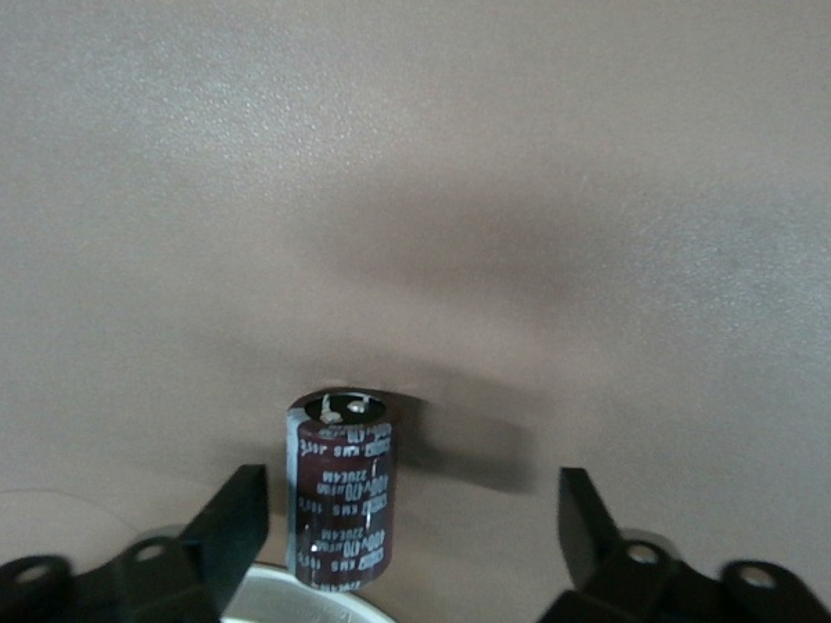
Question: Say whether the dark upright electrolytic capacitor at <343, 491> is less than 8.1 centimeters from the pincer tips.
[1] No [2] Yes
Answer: 2

